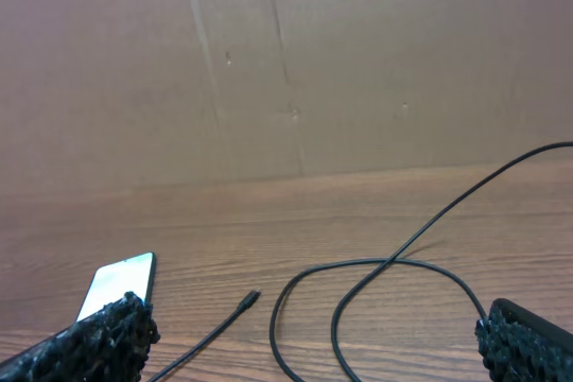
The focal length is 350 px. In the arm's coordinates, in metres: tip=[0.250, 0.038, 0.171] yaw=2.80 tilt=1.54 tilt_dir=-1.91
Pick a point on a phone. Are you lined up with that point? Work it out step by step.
Phone: pixel (125, 276)
Going straight down, the gripper lands: below the image
Gap right in the image ≈ -0.276 m
Gap up in the image ≈ 0.266 m
Image right, in the arm's axes = (cos(yaw), sin(yaw)) = (cos(2.80), sin(2.80)) = (-0.942, 0.335)
Image up, in the arm's axes = (-sin(yaw), cos(yaw)) = (-0.335, -0.942)
Move = gap right · image right + gap up · image up = -0.276 · (-0.942, 0.335) + 0.266 · (-0.335, -0.942) = (0.171, -0.343) m
Goal = tip + move = (0.250, 0.038) + (0.171, -0.343) = (0.421, -0.305) m
Length of the move = √(0.171² + (-0.343)²) = 0.383 m
Lined up (within 0.02 m)? 0.383 ≥ 0.02, so no
